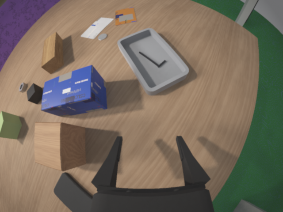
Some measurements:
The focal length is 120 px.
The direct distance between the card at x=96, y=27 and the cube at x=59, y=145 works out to 287 millimeters.
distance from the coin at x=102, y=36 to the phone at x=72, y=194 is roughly 333 millimeters
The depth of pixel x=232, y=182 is 752 millimeters.
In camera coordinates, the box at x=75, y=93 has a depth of 139 millimeters.
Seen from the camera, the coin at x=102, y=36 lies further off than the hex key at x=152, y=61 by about 37 millimeters.
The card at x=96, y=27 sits 251 millimeters from the camera.
